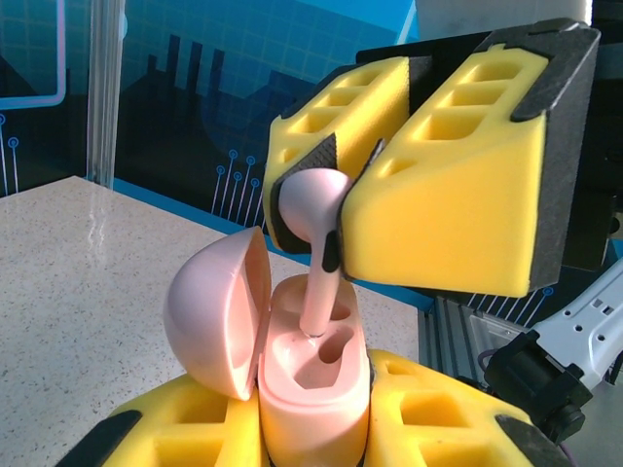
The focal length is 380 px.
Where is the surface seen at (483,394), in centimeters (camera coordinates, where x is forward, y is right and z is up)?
(6.6, 3.0, -2.9)

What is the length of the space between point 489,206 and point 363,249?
0.023 metres

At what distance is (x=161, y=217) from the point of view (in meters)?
0.693

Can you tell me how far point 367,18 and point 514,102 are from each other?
23.98 inches

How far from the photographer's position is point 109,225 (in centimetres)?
62.4

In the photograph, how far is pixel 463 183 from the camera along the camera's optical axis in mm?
63

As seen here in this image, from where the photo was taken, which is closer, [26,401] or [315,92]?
[315,92]

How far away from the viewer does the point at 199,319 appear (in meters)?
0.061

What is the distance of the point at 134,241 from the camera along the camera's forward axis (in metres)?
0.606

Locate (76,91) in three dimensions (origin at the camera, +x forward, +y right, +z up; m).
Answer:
(0.679, -0.425, 0.255)

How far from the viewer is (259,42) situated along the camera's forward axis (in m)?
0.640

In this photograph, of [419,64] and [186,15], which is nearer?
[419,64]

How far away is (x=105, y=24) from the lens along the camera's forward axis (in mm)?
661

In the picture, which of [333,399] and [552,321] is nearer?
[333,399]

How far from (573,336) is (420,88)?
0.357 m

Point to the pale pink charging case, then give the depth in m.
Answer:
[313, 384], 0.069 m

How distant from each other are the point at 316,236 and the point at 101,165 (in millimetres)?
834

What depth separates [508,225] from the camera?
0.219ft
